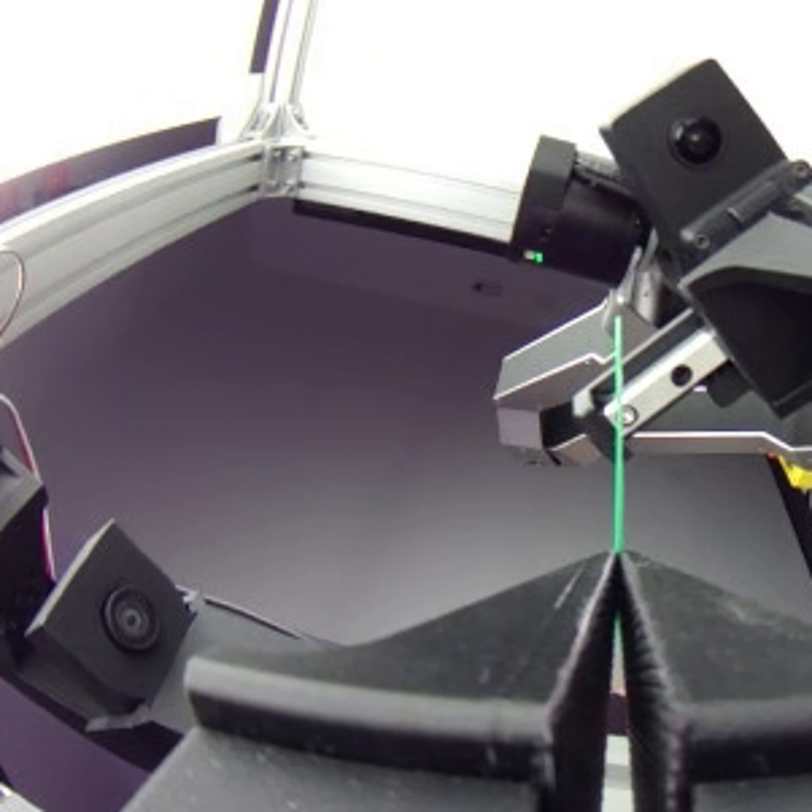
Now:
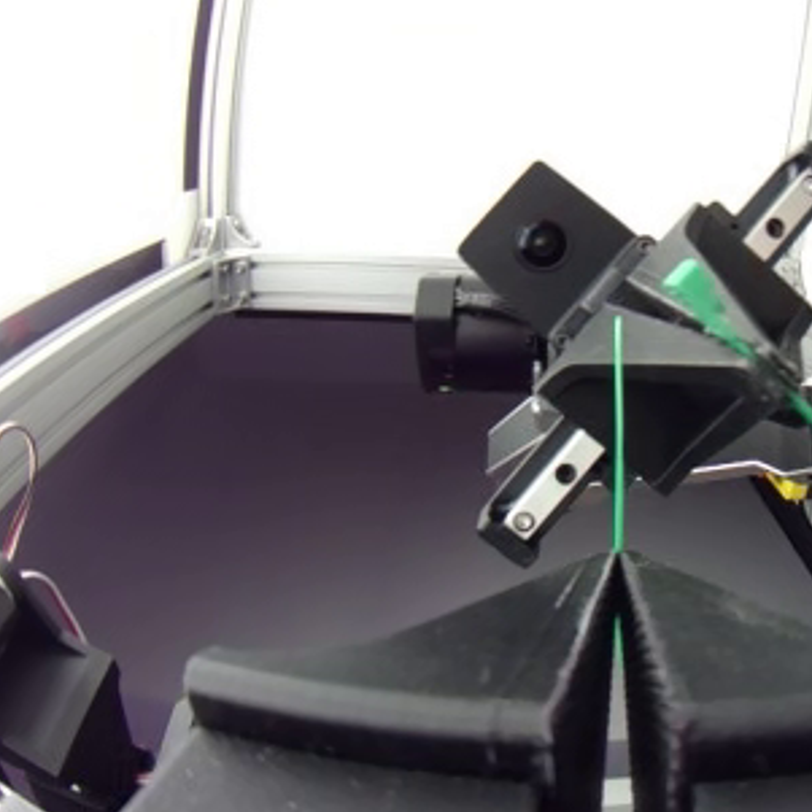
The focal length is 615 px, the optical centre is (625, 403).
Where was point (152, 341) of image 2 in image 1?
[189, 212]
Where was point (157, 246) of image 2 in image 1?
[212, 123]
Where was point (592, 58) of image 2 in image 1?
[679, 7]
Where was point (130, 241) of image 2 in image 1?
[186, 114]
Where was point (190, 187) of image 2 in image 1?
[256, 70]
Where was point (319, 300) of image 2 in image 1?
[365, 201]
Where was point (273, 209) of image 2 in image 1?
[336, 104]
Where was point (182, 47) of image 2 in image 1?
out of view
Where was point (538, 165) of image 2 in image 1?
moved
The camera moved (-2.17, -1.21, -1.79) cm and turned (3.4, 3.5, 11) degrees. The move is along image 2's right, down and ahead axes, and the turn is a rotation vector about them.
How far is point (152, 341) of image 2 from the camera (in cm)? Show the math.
Same point in image 1: (189, 212)
Lens distortion: too large to triangulate
Depth ≈ 50.7 cm
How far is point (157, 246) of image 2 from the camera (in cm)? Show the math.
Same point in image 1: (212, 123)
Lens distortion: too large to triangulate
Depth ≈ 54.1 cm
